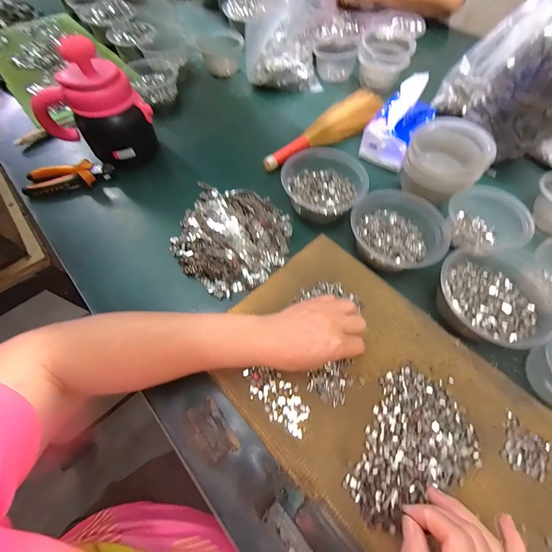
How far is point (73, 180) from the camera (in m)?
0.47
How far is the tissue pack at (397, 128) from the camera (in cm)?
51.5
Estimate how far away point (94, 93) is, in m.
0.39
